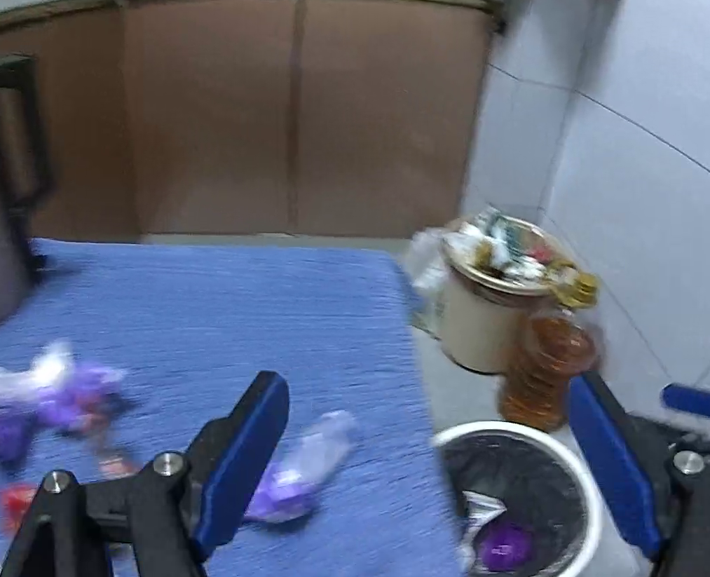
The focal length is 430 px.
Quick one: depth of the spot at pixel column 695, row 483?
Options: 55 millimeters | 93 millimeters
55 millimeters
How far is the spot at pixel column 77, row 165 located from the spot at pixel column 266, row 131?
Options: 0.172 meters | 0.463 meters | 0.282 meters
0.463 meters
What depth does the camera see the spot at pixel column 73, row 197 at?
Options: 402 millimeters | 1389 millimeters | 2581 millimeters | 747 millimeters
747 millimeters
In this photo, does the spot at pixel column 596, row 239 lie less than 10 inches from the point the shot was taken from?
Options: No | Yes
No
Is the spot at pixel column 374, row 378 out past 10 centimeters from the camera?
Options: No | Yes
Yes
